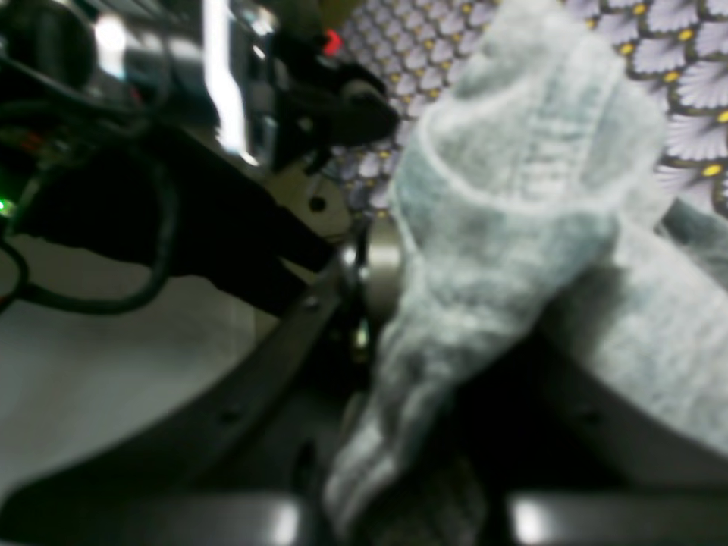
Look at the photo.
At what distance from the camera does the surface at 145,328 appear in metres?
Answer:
1.42 m
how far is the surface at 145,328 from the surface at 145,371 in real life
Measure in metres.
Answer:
0.14 m
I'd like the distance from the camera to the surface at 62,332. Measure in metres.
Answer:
1.20 m
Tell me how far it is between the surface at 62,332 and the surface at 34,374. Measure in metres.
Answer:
0.13 m
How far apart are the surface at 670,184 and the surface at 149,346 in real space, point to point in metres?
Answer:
1.51 m
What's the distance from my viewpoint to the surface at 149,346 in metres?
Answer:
1.41 m
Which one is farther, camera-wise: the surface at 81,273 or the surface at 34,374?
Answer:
the surface at 81,273
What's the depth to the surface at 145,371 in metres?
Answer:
1.36 m
